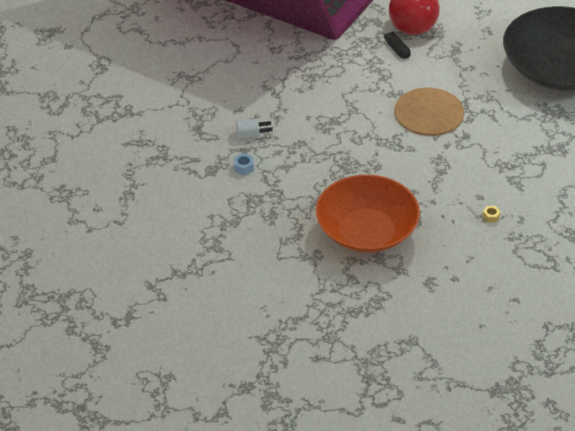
Tell me the distance from the viewpoint to the coaster at (429,111). (Unit: meters)
Answer: 2.07 m
what depth is the plug at (251,128) at
(Unit: meters)
Answer: 2.03 m
Which is the far one, the nut at (491,210) or point (243,2)?
Answer: point (243,2)
Point (57,403) and point (394,41): which one is nearer to the camera?
Answer: point (57,403)
Tell me the distance between the camera and point (172,232). (Unit: meters)
Answer: 1.92 m
Compute the depth difference, point (551,24) minus point (135,310). (Unit: meters)
Answer: 0.34 m
